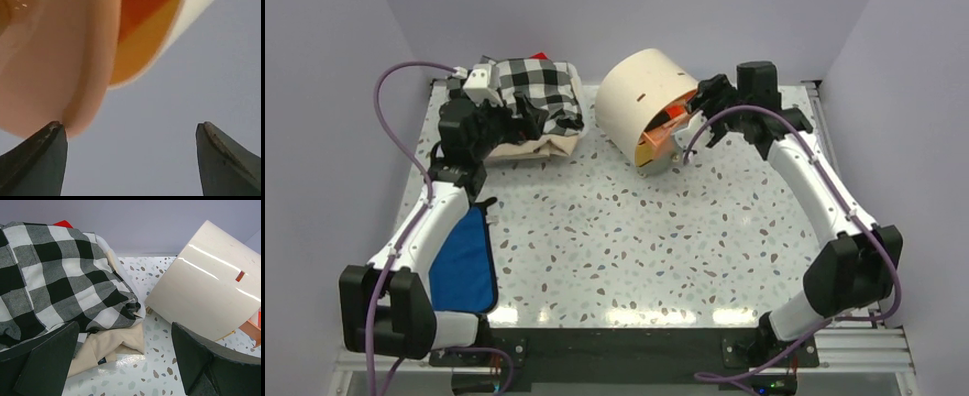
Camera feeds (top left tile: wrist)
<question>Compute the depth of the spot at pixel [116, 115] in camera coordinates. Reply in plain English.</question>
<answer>The spot at pixel [116, 115] appears at a camera distance of 50.3 centimetres.</answer>
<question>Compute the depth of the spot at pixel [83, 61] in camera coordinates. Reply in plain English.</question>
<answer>The spot at pixel [83, 61] appears at a camera distance of 12.5 centimetres.</answer>
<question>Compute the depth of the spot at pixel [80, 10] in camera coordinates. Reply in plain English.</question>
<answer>The spot at pixel [80, 10] appears at a camera distance of 11.3 centimetres.</answer>
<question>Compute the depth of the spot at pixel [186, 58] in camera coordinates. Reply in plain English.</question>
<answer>The spot at pixel [186, 58] appears at a camera distance of 45.9 centimetres.</answer>
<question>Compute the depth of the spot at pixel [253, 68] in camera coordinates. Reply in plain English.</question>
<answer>The spot at pixel [253, 68] appears at a camera distance of 42.8 centimetres.</answer>
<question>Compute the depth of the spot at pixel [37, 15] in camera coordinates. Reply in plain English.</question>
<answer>The spot at pixel [37, 15] appears at a camera distance of 12.5 centimetres.</answer>
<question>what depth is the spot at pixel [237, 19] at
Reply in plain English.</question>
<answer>Seen from the camera, the spot at pixel [237, 19] lies at a depth of 43.0 centimetres.</answer>
